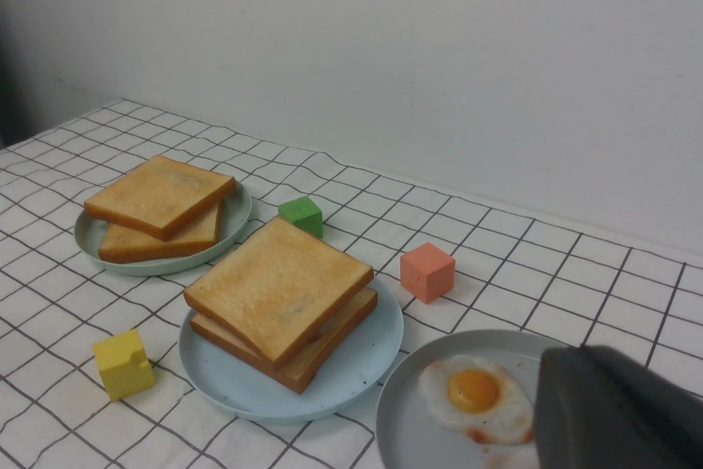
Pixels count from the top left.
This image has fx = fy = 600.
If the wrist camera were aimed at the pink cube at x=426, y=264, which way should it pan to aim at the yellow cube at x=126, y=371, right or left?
left
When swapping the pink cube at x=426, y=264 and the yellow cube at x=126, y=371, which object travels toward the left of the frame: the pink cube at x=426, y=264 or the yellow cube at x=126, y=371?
the pink cube
